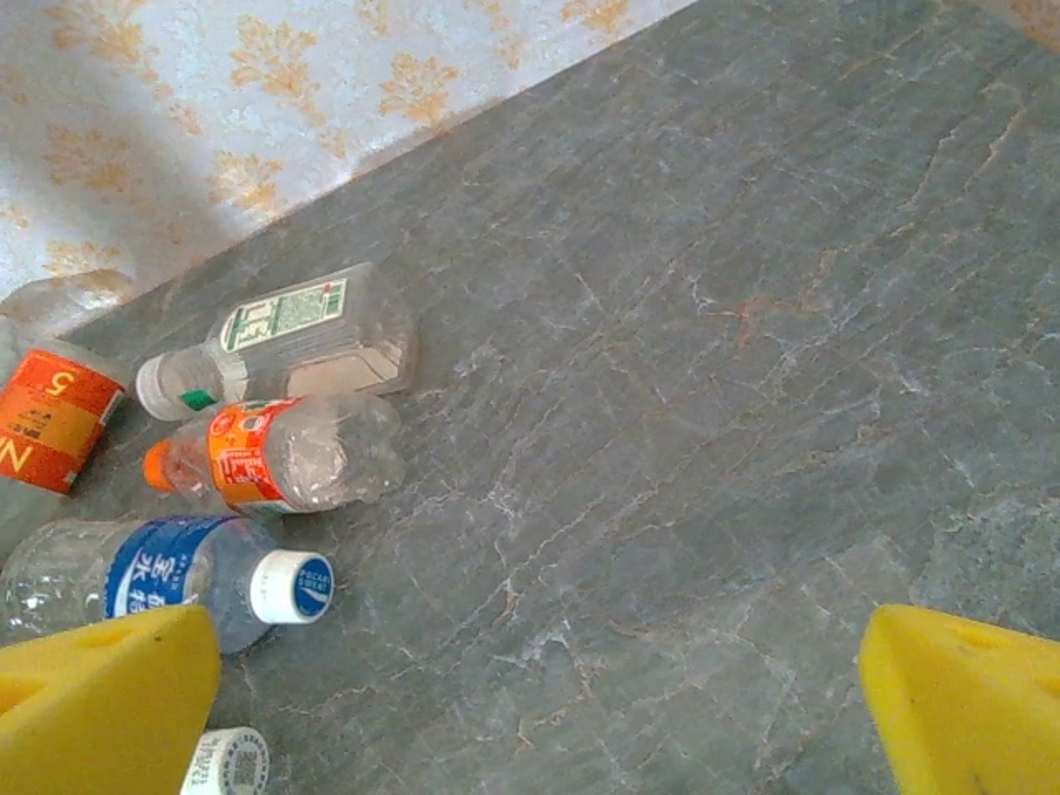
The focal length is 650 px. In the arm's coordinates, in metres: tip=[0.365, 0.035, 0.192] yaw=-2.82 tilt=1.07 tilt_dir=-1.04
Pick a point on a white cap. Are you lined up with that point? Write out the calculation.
White cap: at (292, 583)
Spot straight below the gripper: (712, 737)
Gap right in the picture: about -0.157 m
Gap up in the picture: about 0.058 m
Picture right, in the arm's axes = (cos(yaw), sin(yaw)) = (cos(-2.82), sin(-2.82)) = (-0.949, -0.316)
Picture up, in the arm's axes = (-sin(yaw), cos(yaw)) = (0.316, -0.949)
Move = gap right * picture right + gap up * picture up = -0.157 * (-0.949, -0.316) + 0.058 * (0.316, -0.949) = (0.167, -0.005) m
New position = tip + move = (0.365, 0.035) + (0.167, -0.005) = (0.532, 0.030) m
Distance to move = sqrt(0.167^2 + (-0.005)^2) = 0.167 m
Lined up (within 0.02 m)? 0.167 >= 0.02, so no
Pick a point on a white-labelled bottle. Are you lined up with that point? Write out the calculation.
White-labelled bottle: at (337, 332)
Spot straight below the gripper: (712, 737)
Gap right in the picture: about -0.149 m
Gap up in the picture: about 0.180 m
Picture right, in the arm's axes = (cos(yaw), sin(yaw)) = (cos(-2.82), sin(-2.82)) = (-0.949, -0.316)
Picture up, in the arm's axes = (-sin(yaw), cos(yaw)) = (0.316, -0.949)
Move = gap right * picture right + gap up * picture up = -0.149 * (-0.949, -0.316) + 0.180 * (0.316, -0.949) = (0.198, -0.124) m
New position = tip + move = (0.365, 0.035) + (0.198, -0.124) = (0.563, -0.089) m
Distance to move = sqrt(0.198^2 + (-0.124)^2) = 0.234 m
Lined up (within 0.02 m)? 0.234 >= 0.02, so no
